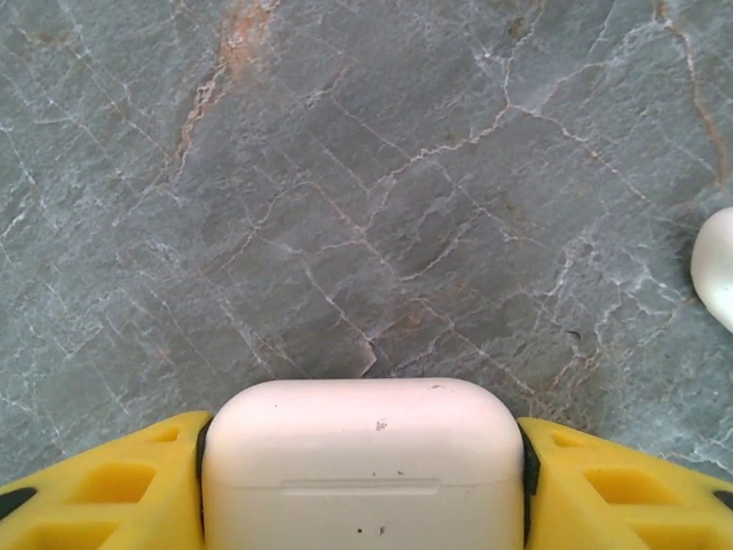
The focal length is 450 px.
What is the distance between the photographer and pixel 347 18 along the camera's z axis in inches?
3.70

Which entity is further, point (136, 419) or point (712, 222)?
point (136, 419)

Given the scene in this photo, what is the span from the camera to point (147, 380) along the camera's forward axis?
10.7 cm

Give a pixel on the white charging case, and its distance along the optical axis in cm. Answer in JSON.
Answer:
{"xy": [364, 441], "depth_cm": 7.4}

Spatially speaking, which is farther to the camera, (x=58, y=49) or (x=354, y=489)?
(x=58, y=49)

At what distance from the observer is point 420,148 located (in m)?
0.094

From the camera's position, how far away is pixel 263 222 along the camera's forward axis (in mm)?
100

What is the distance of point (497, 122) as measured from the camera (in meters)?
0.091

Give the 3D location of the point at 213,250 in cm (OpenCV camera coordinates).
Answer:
(-3.6, -0.5, 10.2)

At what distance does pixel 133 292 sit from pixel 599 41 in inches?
4.51

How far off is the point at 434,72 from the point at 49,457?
131 millimetres

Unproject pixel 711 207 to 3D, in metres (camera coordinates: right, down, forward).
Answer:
(0.066, -0.012, 0.086)

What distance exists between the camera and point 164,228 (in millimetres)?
104

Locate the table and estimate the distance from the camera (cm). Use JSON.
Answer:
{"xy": [344, 172], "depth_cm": 9.6}

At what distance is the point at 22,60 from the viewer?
0.106m

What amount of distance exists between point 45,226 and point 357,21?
0.291ft

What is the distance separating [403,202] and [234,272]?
0.136 feet

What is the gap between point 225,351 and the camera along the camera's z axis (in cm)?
10.3
